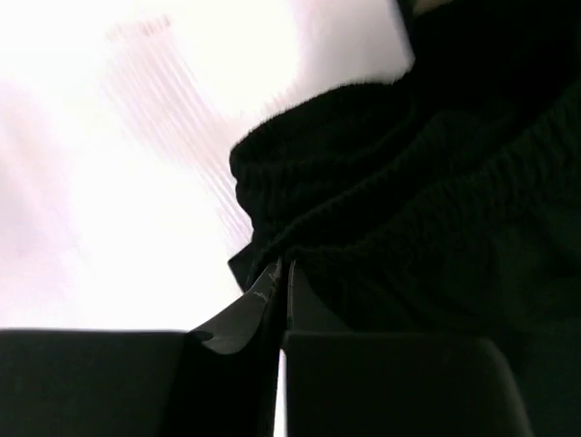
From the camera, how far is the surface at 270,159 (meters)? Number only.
0.199
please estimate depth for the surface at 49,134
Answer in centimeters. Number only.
22.3
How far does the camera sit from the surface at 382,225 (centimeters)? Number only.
17.7
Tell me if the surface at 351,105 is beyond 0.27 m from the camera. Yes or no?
No
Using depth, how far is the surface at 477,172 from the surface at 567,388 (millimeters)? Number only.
126
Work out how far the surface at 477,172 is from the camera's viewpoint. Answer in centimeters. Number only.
17.0
